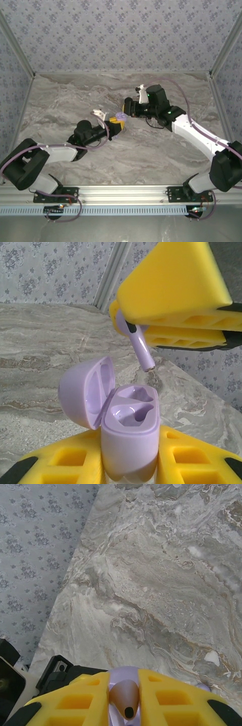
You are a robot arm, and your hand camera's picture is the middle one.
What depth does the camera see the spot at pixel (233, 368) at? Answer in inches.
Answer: Estimated at 24.3 in.
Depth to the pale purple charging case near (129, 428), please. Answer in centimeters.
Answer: Roughly 6.3 cm from the viewpoint.
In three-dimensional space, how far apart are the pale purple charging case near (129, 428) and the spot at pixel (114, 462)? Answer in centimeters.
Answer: They're about 1.2 cm apart.
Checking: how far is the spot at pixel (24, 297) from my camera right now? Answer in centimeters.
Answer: 57.0 cm from the camera.
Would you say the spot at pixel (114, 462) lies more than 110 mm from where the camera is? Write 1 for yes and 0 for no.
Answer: 0
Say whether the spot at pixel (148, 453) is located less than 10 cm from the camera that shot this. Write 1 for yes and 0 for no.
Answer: 1
